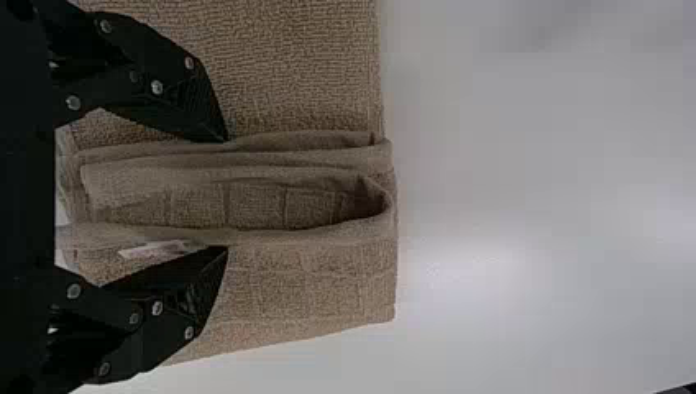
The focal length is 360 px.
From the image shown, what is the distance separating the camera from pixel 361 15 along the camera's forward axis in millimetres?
195

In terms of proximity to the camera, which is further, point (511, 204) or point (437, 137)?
point (511, 204)

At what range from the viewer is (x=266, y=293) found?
20.7 centimetres

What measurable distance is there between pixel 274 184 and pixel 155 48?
87 mm

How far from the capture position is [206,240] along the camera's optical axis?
0.19 m

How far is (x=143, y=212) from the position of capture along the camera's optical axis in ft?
0.62

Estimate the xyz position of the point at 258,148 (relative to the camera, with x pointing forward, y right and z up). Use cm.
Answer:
(19.9, -5.3, 2.6)

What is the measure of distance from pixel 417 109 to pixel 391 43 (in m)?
0.04

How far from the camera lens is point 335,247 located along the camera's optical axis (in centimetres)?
20.3

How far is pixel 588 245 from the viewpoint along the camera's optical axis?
0.30 m

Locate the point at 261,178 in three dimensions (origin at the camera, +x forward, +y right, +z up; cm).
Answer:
(19.7, -5.1, 1.0)

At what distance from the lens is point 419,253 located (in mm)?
260

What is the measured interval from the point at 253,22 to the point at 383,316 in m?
0.19

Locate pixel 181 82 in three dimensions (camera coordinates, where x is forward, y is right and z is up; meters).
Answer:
(0.153, -0.075, 0.049)

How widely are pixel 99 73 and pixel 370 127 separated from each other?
0.441ft

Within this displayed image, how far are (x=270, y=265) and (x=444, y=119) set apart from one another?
139 mm

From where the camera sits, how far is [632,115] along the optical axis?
0.26 meters

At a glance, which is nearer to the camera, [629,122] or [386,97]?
[386,97]

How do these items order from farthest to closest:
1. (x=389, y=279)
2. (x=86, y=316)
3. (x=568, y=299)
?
1. (x=568, y=299)
2. (x=389, y=279)
3. (x=86, y=316)

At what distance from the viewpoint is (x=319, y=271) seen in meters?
0.21

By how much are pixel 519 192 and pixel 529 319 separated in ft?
0.43

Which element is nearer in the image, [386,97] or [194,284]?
[194,284]

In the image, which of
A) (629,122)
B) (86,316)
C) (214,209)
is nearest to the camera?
(86,316)
